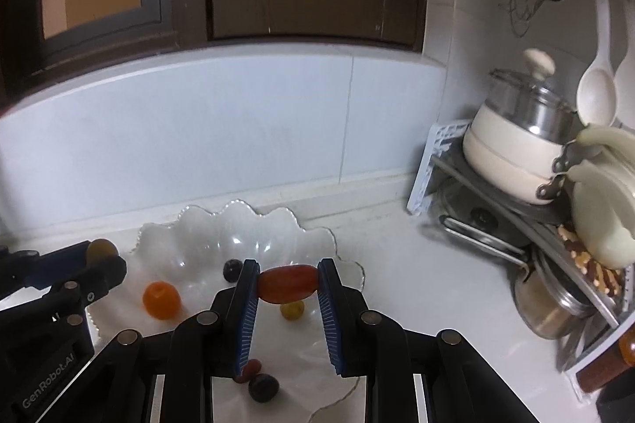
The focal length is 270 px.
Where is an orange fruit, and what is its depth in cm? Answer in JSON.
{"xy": [160, 299], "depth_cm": 25.5}
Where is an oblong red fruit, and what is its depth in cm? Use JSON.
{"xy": [287, 284], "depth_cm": 11.3}
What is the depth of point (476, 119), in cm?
30.1
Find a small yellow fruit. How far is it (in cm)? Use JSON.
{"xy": [292, 310], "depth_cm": 27.1}
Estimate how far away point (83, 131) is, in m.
0.256
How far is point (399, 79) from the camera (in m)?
0.346
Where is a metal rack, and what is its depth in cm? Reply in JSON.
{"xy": [499, 208], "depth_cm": 25.6}
